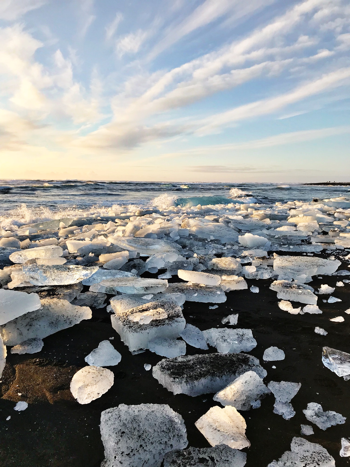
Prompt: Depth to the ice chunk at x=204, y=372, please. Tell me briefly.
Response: Roughly 2.02 m.

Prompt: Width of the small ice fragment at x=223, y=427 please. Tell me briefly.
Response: Looks like 0.30 m.

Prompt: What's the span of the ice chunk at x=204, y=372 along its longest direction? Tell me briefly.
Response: About 0.71 m, I think.

